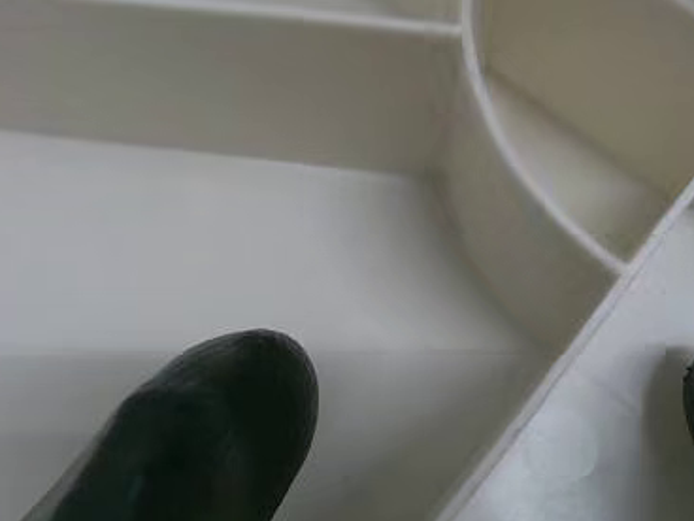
Looking at this photo, what's the depth of the point at x=342, y=361 (cm)?
11.1cm.
distance camera the point at x=95, y=442
[cm]
6.9cm.
How much distance separates the camera from the point at x=566, y=223 (cm)?
9.5cm.
What's the camera-distance offset of the point at x=121, y=25 beyond the point at x=159, y=436 (cm)?
4.0cm.
Depth to the point at x=278, y=404, please. [cm]
8.8cm.
What's the distance between the point at x=121, y=25 and the point at x=257, y=353 (cm)?
5.0cm.
